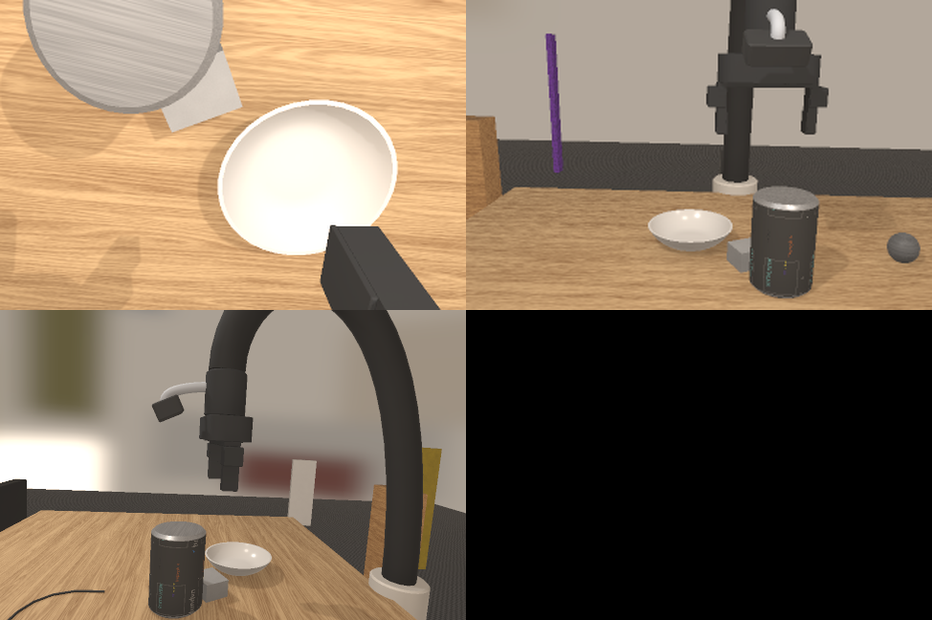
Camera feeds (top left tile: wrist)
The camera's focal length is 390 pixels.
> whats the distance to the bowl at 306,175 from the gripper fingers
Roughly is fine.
The fingertips are 0.20 meters from the bowl at 306,175.
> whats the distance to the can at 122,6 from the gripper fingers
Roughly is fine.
The fingertips are 0.09 meters from the can at 122,6.
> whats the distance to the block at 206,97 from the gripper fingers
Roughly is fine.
The fingertips are 0.15 meters from the block at 206,97.
